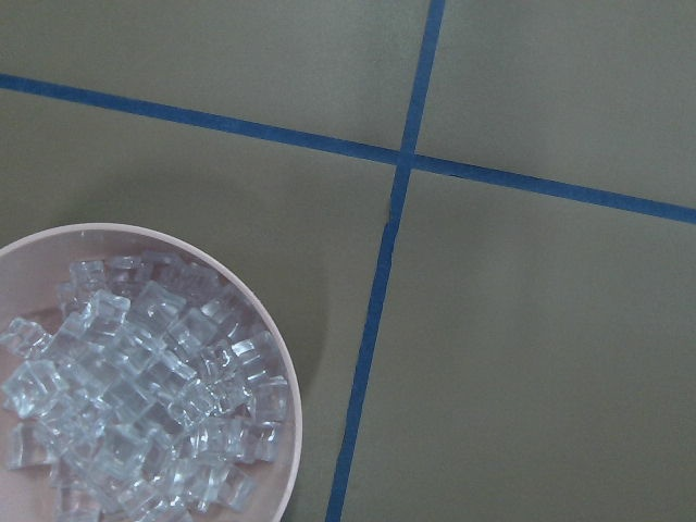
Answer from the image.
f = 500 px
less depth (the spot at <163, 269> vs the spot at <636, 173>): The spot at <163, 269>
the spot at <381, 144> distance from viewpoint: 34.1 centimeters
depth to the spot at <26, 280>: 27.9 centimeters
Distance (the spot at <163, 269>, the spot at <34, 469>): 14.6 centimeters
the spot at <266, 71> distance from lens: 34.1 centimeters
